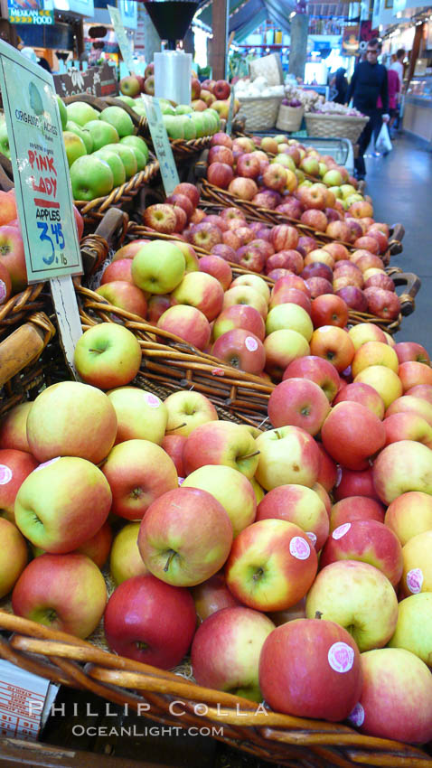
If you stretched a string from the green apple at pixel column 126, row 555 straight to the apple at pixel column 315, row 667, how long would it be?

approx 8.2 inches

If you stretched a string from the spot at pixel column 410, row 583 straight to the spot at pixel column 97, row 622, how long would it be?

approx 12.2 inches

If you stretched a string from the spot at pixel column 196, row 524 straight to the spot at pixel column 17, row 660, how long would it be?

approx 7.4 inches

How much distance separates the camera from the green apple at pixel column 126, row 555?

Roughly 27.9 inches from the viewpoint.

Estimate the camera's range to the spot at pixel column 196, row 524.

Looks like 25.7 inches.

